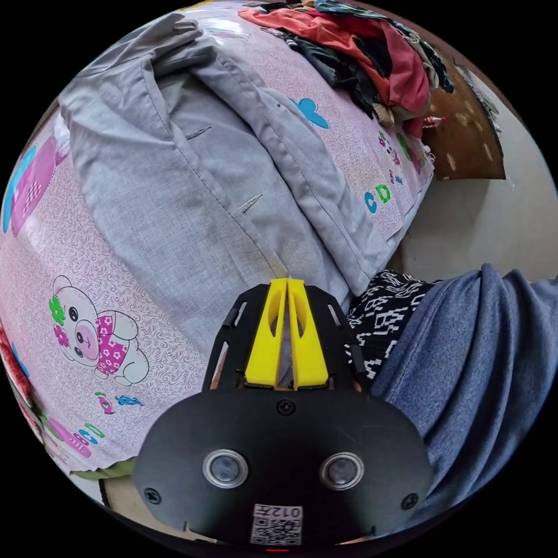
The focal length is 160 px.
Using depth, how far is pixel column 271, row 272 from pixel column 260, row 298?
~1.8 inches

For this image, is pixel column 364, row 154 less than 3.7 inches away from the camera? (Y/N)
N

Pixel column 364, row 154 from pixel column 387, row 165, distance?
~4.1 inches

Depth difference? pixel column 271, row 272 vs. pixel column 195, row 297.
~0.9 inches

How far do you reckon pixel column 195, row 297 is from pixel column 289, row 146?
~6.3 inches

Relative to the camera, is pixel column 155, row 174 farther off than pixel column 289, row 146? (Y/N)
N

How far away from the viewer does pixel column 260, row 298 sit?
~4.0 inches

